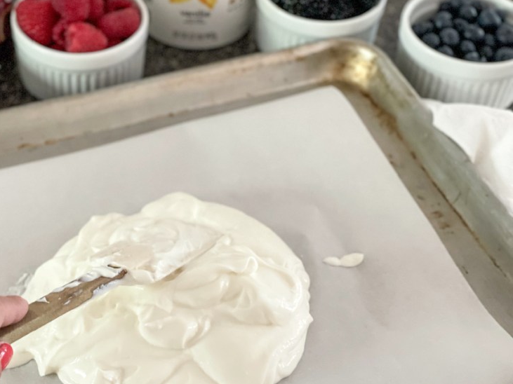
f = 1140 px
1. Before the grasp: does the raspberry near (84, 37) fit within a 3 cm grip aperture?
yes
2. How long is the raspberry near (84, 37), as best you can tell?
about 2.8 cm
3. Estimate the distance that separates the raspberry near (84, 37) and the dollop of yogurt near (176, 316).
about 20.8 cm
4. Tell me the distance from the viewpoint to the wooden spatula handle near (55, 305).
about 57.4 cm
5. Which is further off, the dollop of yogurt near (176, 316) or the raspberry near (84, 37)?
the raspberry
